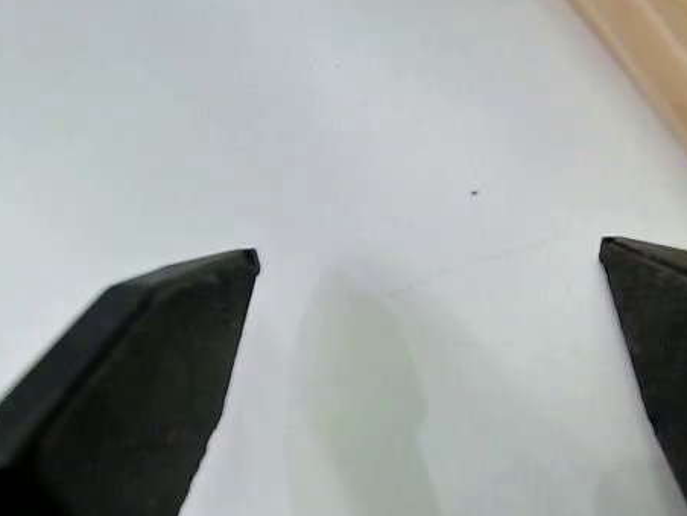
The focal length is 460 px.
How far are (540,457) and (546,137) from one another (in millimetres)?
81

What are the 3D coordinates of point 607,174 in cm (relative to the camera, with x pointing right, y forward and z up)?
(6.7, 10.9, 2.1)

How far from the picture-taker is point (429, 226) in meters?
0.12

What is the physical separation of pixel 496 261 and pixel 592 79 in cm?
6.3

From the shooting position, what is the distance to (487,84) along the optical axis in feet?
0.45

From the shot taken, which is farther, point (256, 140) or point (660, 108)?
point (256, 140)

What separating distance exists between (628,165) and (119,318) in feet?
0.37

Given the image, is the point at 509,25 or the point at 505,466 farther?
the point at 509,25

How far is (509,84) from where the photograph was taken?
13.3cm

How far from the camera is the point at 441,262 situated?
4.55 inches

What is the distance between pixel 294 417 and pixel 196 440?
0.111ft

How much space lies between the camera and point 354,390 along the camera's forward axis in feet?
0.36

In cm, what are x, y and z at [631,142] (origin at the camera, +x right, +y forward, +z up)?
(7.5, 11.0, 3.0)

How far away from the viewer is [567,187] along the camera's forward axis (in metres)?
0.11

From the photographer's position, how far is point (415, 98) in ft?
0.47

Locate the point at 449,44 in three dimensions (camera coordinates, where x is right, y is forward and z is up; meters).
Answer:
(0.036, 0.149, 0.072)

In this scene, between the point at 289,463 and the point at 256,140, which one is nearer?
the point at 289,463

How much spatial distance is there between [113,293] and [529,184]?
97 millimetres

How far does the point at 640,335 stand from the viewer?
77 mm

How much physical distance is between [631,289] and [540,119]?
6.5 centimetres

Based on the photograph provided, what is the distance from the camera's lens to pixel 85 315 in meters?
0.07
